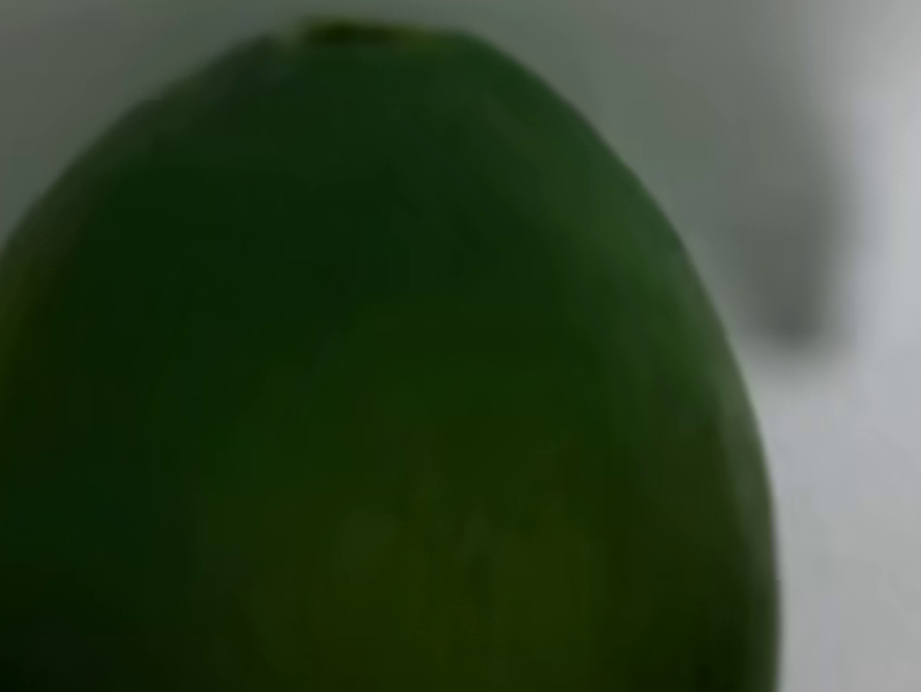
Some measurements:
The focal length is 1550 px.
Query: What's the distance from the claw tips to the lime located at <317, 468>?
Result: 0.028 m
